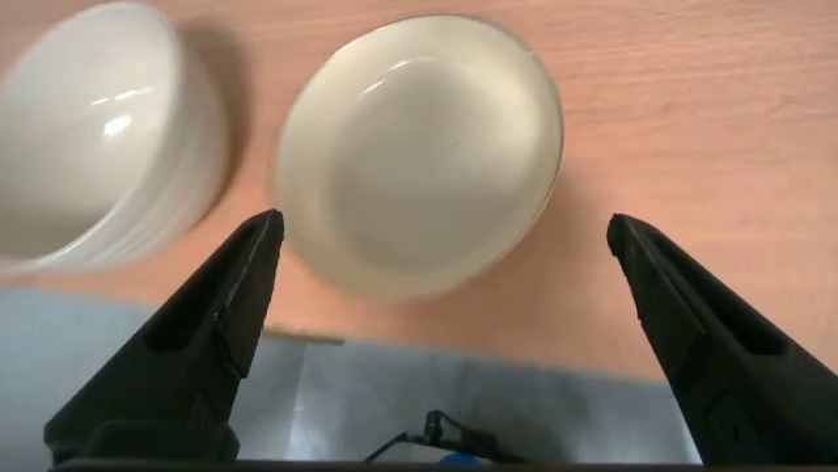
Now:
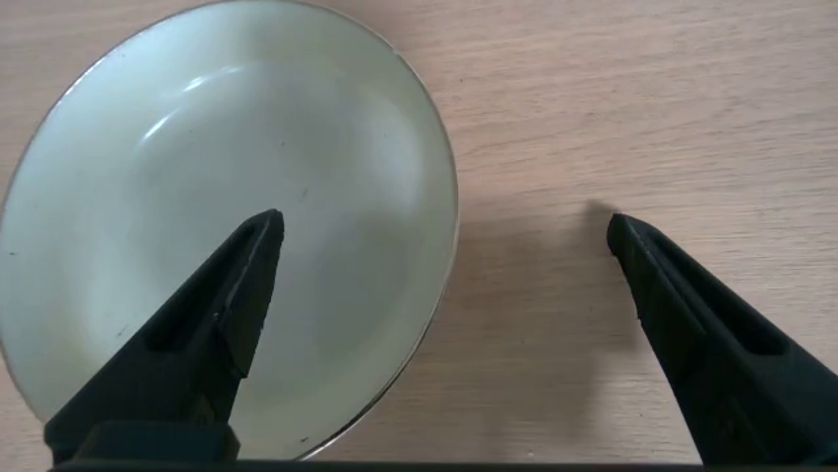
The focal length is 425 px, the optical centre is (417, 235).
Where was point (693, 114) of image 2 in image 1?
[752, 109]
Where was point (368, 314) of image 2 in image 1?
[492, 226]
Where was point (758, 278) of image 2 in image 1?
[784, 226]
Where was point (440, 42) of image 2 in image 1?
[561, 48]
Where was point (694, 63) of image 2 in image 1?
[760, 71]
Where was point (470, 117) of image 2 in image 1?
[578, 102]
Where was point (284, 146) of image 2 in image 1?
[442, 114]
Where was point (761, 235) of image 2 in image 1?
[792, 197]
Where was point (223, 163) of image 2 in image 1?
[399, 122]
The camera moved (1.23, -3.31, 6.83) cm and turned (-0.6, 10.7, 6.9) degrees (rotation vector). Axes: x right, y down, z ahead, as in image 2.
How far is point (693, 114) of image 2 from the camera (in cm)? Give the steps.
In image 1: (752, 109)
Lens distortion: small
With the camera's turn undone = (752, 109) rotated by (0.6, -10.7, -6.9) degrees = (625, 88)
Disparity in x = 625 - 693 = -68 px
Pixels from centre = 625 - 417 = 208 px
Depth = (focal length * move right - pixels from centre * move ahead) / disparity = (425 * 1.23 - 208 * 6.83) / (-68) = (522.75 - 1420.64) / (-68) = -897.89 / (-68) = 13.2 cm
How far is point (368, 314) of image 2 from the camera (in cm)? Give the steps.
In image 1: (492, 226)
Lens distortion: small
With the camera's turn undone = (492, 226) rotated by (0.6, -10.7, -6.9) degrees = (410, 218)
Disparity in y = 218 - 314 = -96 px
Pixels from centre = 218 - 235 = -17 px
Depth = (focal length * move down - pixels from centre * move ahead) / disparity = (425 * (-3.31) - (-17) * 6.83) / (-96) = (-1406.75 - (-116.11)) / (-96) = -1290.64 / (-96) = 13.4 cm
